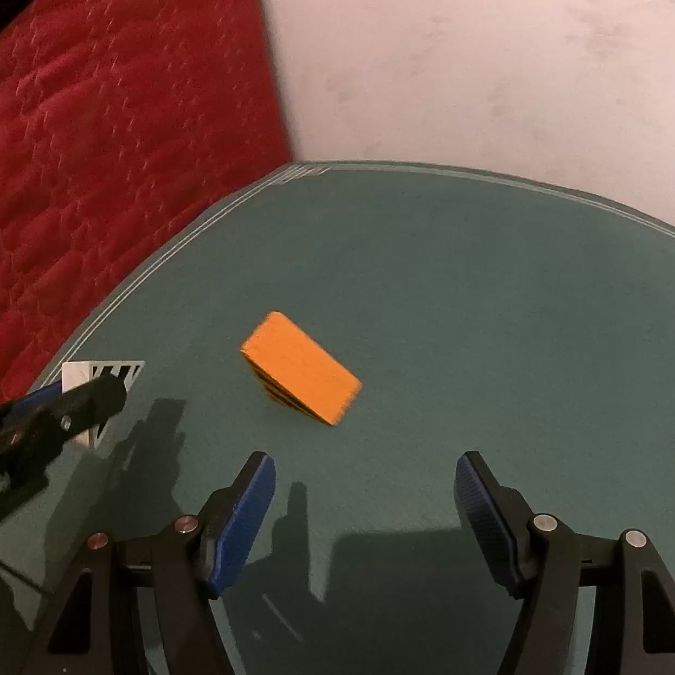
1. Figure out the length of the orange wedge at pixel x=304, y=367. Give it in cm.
6.0 cm
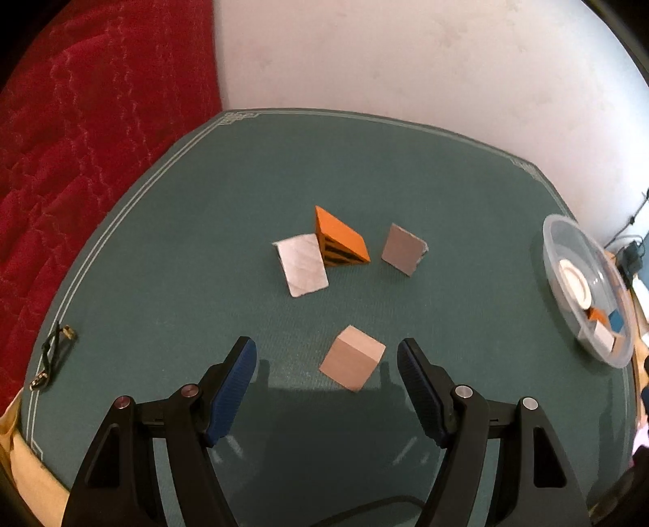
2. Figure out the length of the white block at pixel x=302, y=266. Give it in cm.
4.1 cm
